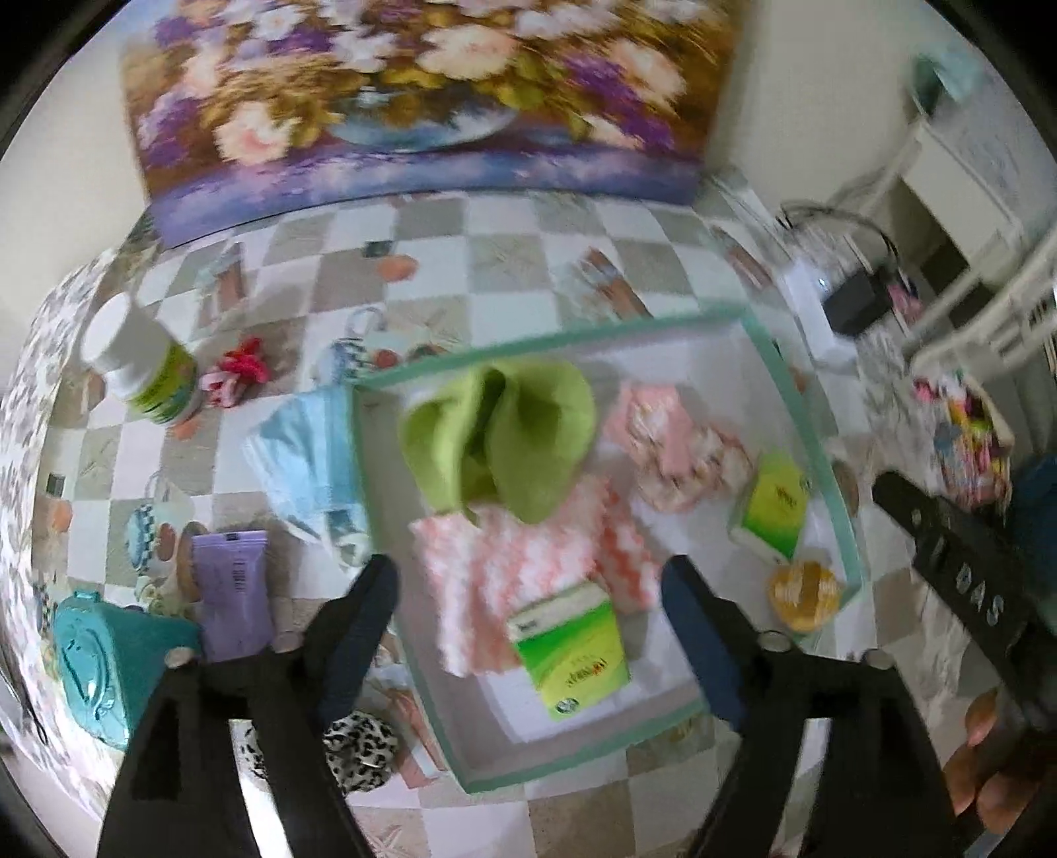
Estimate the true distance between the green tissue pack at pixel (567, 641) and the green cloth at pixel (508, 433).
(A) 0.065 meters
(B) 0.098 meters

(B) 0.098 meters

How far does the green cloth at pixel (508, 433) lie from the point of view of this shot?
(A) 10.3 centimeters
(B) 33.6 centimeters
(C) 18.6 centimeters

(C) 18.6 centimeters

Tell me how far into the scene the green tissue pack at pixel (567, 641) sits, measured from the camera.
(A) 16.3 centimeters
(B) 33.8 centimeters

(A) 16.3 centimeters

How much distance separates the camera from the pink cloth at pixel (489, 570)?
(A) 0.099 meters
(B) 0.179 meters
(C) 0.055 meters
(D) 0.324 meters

(B) 0.179 meters

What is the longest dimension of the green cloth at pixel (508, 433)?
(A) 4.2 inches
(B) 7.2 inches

(A) 4.2 inches

